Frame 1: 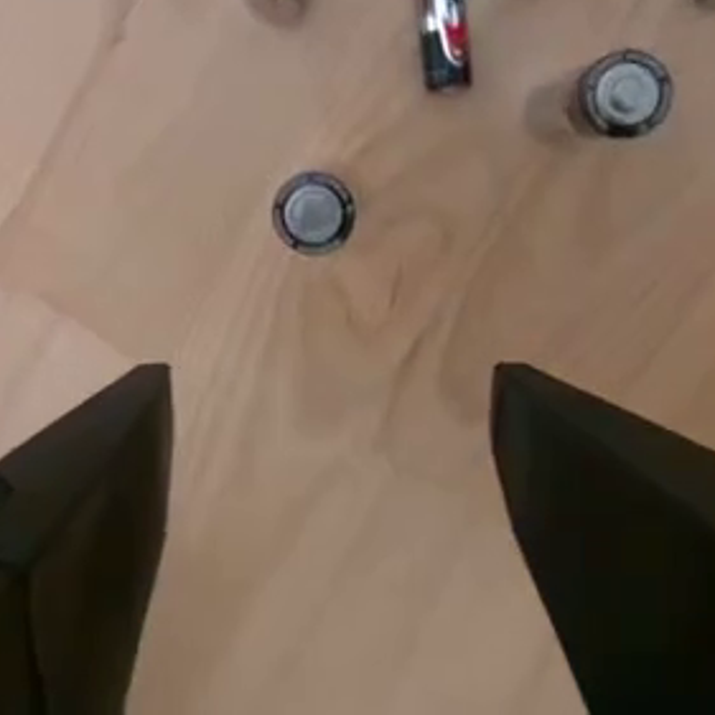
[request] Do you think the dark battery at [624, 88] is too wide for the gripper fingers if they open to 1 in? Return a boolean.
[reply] false
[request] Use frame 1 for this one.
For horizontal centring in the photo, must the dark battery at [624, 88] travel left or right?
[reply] left
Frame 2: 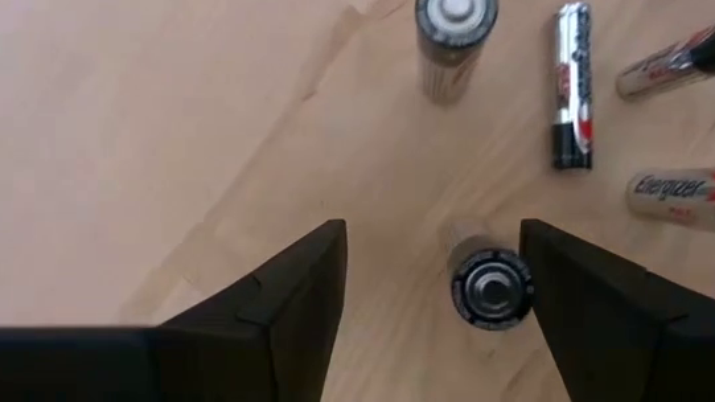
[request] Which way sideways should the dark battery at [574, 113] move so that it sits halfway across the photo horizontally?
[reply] left
